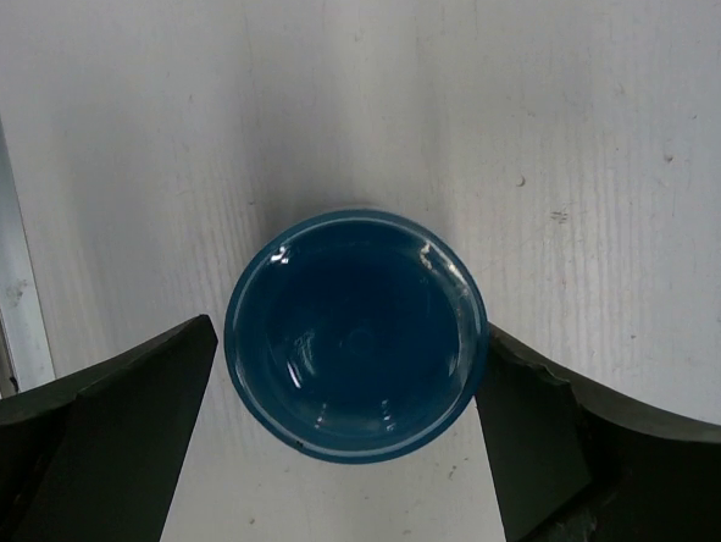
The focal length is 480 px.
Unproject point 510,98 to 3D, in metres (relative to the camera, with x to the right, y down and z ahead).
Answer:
(0.054, -0.062, 0.173)

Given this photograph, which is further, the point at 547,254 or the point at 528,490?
the point at 547,254

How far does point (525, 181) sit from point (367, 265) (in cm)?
7.6

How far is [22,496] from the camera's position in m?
0.066

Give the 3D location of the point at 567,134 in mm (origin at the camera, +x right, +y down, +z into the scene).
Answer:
(76, -50, 175)

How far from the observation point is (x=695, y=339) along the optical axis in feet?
0.615

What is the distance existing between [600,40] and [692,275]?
9.5 cm

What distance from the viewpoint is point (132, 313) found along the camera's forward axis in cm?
18.4

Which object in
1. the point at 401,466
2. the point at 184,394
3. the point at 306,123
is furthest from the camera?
the point at 401,466

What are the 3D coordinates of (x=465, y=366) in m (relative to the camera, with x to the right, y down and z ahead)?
(0.030, 0.027, 0.135)

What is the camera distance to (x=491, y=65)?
0.560 feet

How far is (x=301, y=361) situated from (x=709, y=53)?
179 mm

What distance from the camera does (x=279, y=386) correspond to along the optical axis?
0.140 m

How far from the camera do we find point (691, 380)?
190mm

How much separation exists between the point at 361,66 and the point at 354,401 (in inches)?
4.54

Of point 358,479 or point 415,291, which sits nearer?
point 415,291

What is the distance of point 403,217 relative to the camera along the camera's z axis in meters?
0.176

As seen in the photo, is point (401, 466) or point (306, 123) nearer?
point (306, 123)

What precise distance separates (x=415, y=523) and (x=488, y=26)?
197 millimetres

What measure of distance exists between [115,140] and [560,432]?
0.172 metres

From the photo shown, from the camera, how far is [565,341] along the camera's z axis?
18.7 centimetres

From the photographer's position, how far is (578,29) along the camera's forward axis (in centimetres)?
16.9

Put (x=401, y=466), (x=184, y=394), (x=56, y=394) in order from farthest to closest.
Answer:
1. (x=401, y=466)
2. (x=184, y=394)
3. (x=56, y=394)
